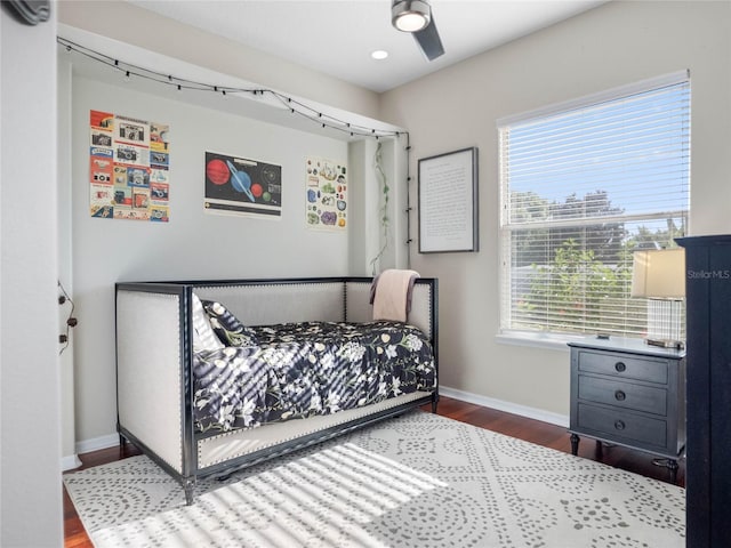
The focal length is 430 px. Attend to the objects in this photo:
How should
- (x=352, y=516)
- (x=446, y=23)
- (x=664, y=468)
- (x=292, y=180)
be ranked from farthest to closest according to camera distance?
(x=292, y=180) → (x=446, y=23) → (x=664, y=468) → (x=352, y=516)

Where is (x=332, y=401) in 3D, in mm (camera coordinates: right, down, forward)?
(-185, 724, 2451)

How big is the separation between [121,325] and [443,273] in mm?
2409

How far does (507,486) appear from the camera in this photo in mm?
2082

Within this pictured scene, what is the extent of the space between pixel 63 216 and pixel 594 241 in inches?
125

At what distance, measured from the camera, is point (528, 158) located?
3156 mm

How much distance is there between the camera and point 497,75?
327 centimetres

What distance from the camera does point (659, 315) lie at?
8.33 feet

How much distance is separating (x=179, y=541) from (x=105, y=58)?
95.0 inches

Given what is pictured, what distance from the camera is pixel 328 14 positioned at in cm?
284

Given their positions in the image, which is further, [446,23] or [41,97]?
[446,23]

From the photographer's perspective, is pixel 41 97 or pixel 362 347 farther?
pixel 362 347

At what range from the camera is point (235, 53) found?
318 centimetres

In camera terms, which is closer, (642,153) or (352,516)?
(352,516)

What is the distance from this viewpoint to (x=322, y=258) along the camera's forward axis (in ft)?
12.6

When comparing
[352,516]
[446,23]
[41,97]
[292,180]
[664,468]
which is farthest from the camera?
[292,180]

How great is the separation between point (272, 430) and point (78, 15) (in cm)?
260

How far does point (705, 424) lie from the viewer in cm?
102

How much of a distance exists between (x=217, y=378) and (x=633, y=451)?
2.38m

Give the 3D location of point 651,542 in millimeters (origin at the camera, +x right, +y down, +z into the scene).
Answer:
(1092, 1026, 1646)

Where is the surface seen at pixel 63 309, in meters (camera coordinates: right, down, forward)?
(-1.67, 0.20, 2.39)

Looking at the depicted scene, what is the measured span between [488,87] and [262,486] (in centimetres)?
312

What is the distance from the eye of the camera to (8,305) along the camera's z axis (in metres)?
0.61
